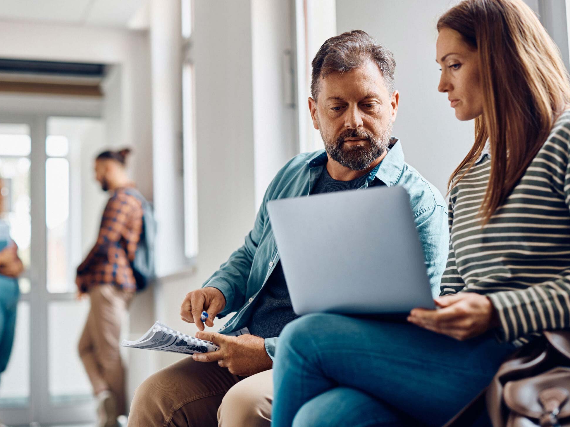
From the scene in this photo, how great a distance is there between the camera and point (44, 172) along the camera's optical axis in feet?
17.8

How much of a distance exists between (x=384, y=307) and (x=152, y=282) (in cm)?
365

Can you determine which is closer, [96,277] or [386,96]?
[386,96]

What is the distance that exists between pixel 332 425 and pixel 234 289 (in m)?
0.83

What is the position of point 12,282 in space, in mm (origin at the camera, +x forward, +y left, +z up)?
(4653, 1716, -434)

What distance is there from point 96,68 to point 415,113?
13.1 ft

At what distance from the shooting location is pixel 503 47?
4.01 ft

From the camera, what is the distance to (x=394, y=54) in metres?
2.12

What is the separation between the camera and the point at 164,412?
64.6 inches

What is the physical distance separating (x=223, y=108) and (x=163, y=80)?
1.57 meters

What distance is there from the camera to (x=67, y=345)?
5.40 meters

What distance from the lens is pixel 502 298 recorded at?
40.8 inches

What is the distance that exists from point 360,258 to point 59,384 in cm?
473

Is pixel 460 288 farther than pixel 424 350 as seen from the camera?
Yes

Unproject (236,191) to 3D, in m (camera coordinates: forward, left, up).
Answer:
(3.08, 0.21, 0.09)

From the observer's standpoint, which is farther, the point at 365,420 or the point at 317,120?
the point at 317,120

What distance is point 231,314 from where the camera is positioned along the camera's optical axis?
3.03 meters

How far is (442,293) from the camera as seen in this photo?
1.38m

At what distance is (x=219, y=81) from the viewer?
3.40 metres

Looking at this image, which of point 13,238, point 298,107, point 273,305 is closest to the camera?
point 273,305

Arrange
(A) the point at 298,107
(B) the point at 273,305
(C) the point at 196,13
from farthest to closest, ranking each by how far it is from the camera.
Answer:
(C) the point at 196,13 → (A) the point at 298,107 → (B) the point at 273,305

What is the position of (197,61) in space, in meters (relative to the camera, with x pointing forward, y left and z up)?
(3.77, 0.45, 0.79)

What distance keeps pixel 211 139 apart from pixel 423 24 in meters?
1.65
